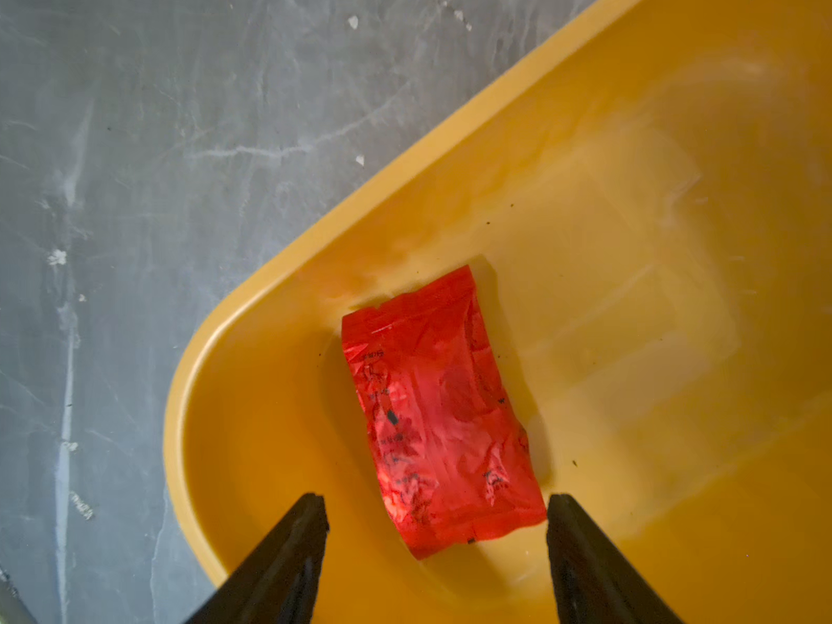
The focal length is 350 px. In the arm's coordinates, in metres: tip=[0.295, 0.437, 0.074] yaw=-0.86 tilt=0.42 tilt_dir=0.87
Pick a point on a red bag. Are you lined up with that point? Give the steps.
Red bag: pixel (445, 433)
Going straight down, the gripper lands at: (437, 462)
Gap right in the picture ≈ 0.002 m
Gap up in the picture ≈ 0.010 m
Picture right, in the arm's axes = (cos(yaw), sin(yaw)) = (cos(-0.86), sin(-0.86)) = (0.652, -0.758)
Picture up, in the arm's axes = (-sin(yaw), cos(yaw)) = (0.758, 0.652)
Move = gap right × picture right + gap up × picture up = 0.002 × (0.652, -0.758) + 0.010 × (0.758, 0.652) = (0.009, 0.005) m
New position = tip + move = (0.295, 0.437) + (0.009, 0.005) = (0.304, 0.442) m
Length of the move = √(0.009² + 0.005²) = 0.010 m
Lined up (within 0.02 m)? 0.010 < 0.02, so yes
